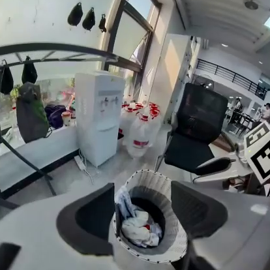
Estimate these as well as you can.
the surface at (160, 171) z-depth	108.5 centimetres
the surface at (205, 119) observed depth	81.5 centimetres
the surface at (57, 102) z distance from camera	97.6 centimetres
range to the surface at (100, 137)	80.8 centimetres
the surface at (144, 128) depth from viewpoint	101.9 centimetres
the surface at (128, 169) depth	100.6 centimetres
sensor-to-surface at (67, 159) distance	88.9 centimetres
